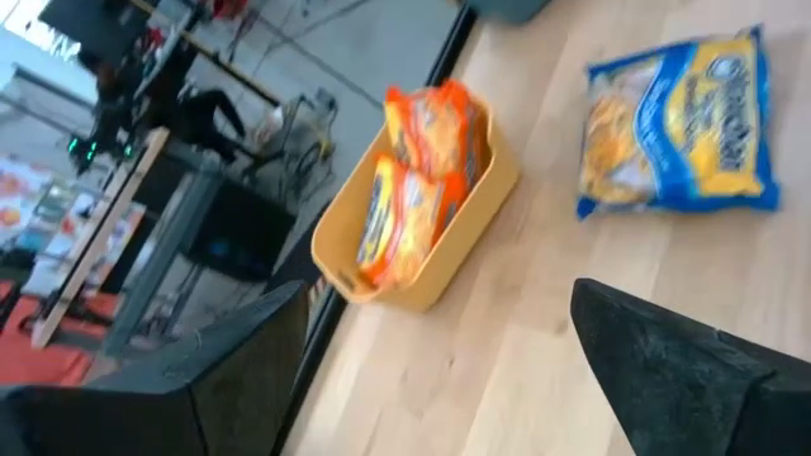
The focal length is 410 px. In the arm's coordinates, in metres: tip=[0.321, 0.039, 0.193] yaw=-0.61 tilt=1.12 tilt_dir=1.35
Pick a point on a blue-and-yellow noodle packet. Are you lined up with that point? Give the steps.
Blue-and-yellow noodle packet: pixel (674, 141)
Where the gripper would land if lowered straight down: (641, 425)
Gap right in the image ≈ 0.079 m
Gap up in the image ≈ 0.160 m
Image right, in the arm's axes = (cos(yaw), sin(yaw)) = (cos(-0.61), sin(-0.61)) = (0.820, -0.573)
Image up, in the arm's axes = (-sin(yaw), cos(yaw)) = (0.573, 0.820)
Move = gap right × image right + gap up × image up = 0.079 × (0.820, -0.573) + 0.160 × (0.573, 0.820) = (0.156, 0.086) m
Goal = tip + move = (0.321, 0.039) + (0.156, 0.086) = (0.477, 0.125) m
Length of the move = √(0.156² + 0.086²) = 0.178 m
Lined up (within 0.02 m)? 0.178 ≥ 0.02, so no
